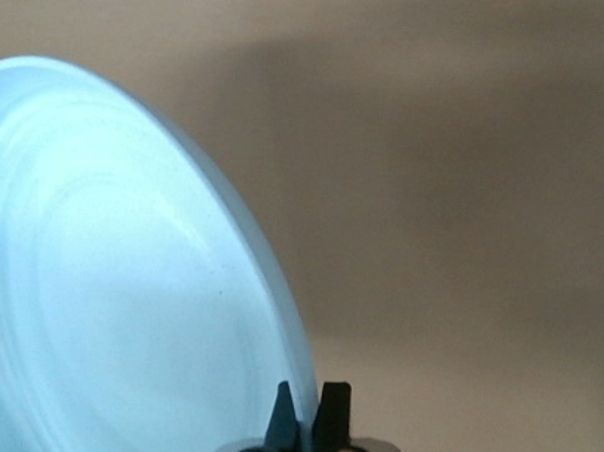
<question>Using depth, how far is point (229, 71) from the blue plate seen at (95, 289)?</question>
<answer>7.8 in</answer>
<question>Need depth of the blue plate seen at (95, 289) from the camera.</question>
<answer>8.6 in</answer>
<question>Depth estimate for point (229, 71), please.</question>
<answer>14.5 in</answer>
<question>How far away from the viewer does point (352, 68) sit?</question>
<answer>12.9 in</answer>
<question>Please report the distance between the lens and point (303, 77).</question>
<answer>13.6 in</answer>
